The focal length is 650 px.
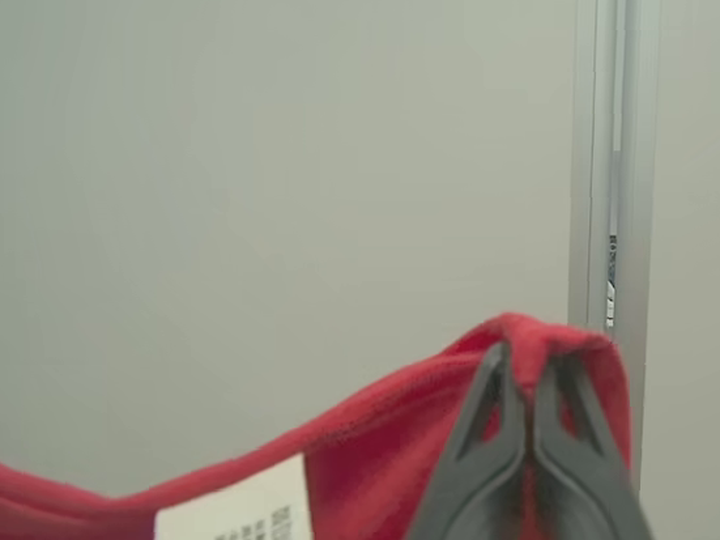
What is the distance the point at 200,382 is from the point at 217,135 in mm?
295

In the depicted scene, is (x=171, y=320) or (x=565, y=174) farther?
(x=171, y=320)

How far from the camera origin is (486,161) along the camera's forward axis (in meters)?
0.644

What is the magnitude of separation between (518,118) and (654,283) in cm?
21.0

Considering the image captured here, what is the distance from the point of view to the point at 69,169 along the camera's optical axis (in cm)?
95.6

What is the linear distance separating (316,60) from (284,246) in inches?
8.19

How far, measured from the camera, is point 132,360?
0.902 meters

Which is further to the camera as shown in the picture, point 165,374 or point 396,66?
point 165,374

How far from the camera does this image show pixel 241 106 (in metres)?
0.805

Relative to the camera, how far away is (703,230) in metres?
0.529

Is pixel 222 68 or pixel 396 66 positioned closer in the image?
pixel 396 66

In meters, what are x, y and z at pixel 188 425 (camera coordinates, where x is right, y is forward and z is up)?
(-0.204, 0.855, -0.192)

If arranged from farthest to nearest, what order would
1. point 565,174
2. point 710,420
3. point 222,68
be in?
point 222,68, point 565,174, point 710,420

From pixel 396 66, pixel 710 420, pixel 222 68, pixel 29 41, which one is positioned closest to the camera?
pixel 710 420

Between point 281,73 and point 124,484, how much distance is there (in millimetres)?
553

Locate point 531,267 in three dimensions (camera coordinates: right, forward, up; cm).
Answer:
(16.5, 61.9, 0.4)

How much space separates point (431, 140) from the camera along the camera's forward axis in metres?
0.676

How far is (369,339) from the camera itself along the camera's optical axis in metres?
0.720

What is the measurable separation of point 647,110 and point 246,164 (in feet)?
1.502

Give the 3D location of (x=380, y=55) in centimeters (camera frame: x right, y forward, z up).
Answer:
(2.3, 70.6, 22.6)

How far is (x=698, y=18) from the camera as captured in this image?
1.750 feet

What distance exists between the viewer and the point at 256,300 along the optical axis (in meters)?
0.799

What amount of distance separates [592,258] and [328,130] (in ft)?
1.068
